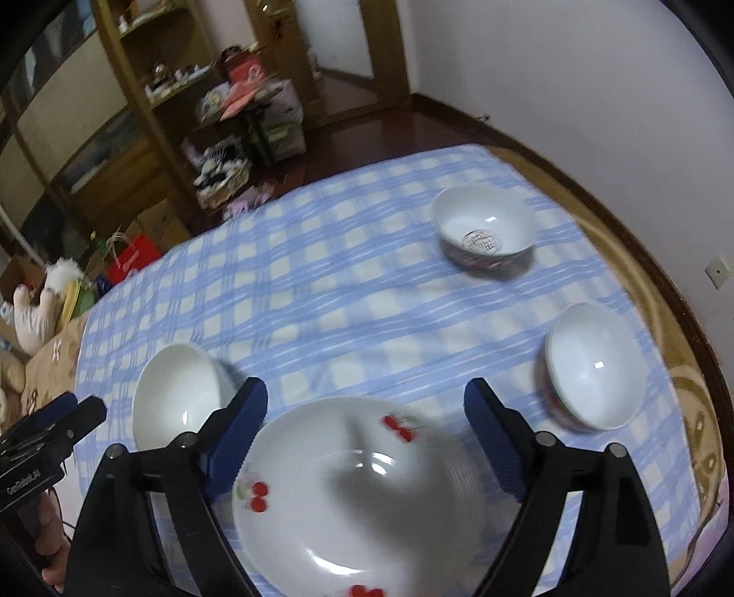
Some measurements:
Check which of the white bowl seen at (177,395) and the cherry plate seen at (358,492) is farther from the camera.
The white bowl
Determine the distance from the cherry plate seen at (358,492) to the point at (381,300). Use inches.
Around 7.0 in
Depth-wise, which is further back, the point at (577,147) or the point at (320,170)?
The point at (320,170)
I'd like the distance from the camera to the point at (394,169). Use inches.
Around 16.0 in
